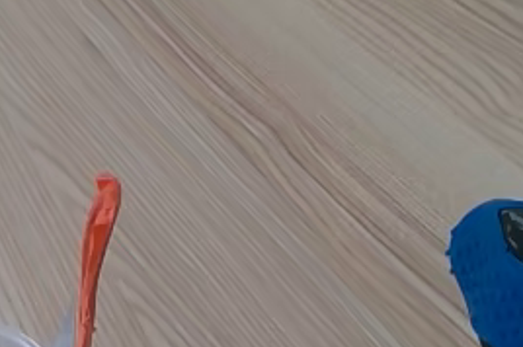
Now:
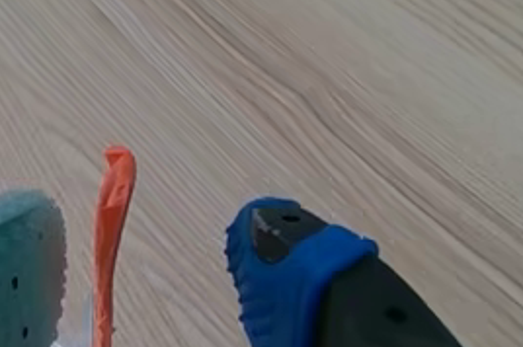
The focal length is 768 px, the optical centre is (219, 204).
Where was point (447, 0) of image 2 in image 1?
[411, 47]
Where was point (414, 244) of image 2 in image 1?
[369, 270]
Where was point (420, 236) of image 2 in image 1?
[375, 263]
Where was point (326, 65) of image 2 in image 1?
[297, 101]
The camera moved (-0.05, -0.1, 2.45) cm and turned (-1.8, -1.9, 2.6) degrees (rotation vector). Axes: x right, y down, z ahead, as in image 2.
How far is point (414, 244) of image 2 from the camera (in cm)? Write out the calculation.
In image 1: (369, 270)
Lens distortion: small
Corrected for the turn = (369, 270) rotated by (1.8, 1.9, -2.6) degrees = (398, 239)
Shift in x = 398 - 414 = -16 px
Pixels from centre = 398 - 219 = 179 px
Depth = (focal length * move right - pixels from centre * move ahead) / shift = (768 * (-0.05) - 179 * 2.45) / (-16) = (-38.4 - 438.55) / (-16) = -476.95 / (-16) = 29.8 cm
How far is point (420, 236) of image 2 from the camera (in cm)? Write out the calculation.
In image 1: (375, 263)
Lens distortion: small
Corrected for the turn = (375, 263) rotated by (1.8, 1.9, -2.6) degrees = (403, 231)
Shift in x = 403 - 420 = -17 px
Pixels from centre = 403 - 219 = 184 px
Depth = (focal length * move right - pixels from centre * move ahead) / shift = (768 * (-0.05) - 184 * 2.45) / (-17) = (-38.4 - 450.8) / (-17) = -489.2 / (-17) = 28.8 cm
